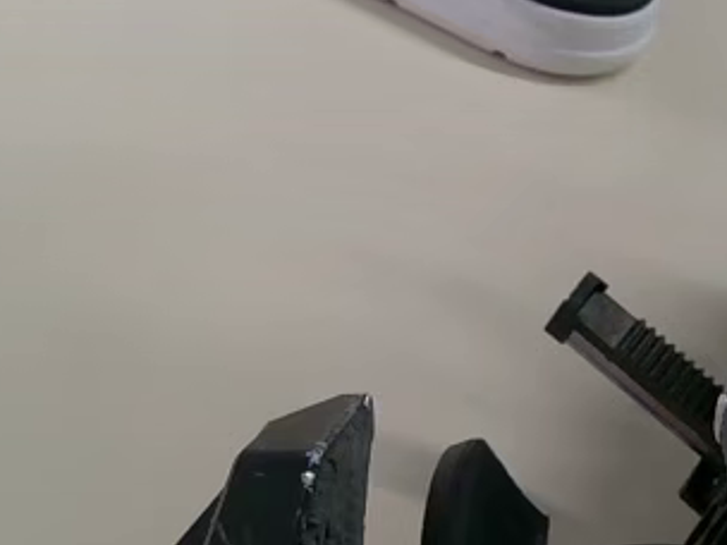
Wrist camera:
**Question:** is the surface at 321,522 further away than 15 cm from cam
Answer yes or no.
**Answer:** no

